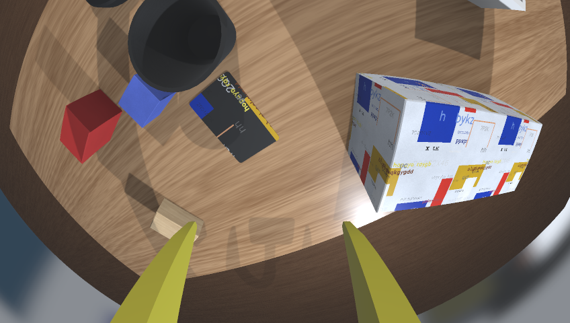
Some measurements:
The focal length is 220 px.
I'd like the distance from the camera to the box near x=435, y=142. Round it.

Approx. 12 centimetres.

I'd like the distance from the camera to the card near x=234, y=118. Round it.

Approx. 21 centimetres.

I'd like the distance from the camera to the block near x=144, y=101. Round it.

Approx. 16 centimetres.

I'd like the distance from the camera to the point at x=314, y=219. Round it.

Approx. 28 centimetres.

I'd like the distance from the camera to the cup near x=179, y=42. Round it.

Approx. 15 centimetres.

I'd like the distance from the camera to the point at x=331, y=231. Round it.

Approx. 30 centimetres.

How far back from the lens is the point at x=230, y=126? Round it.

Approx. 21 centimetres.

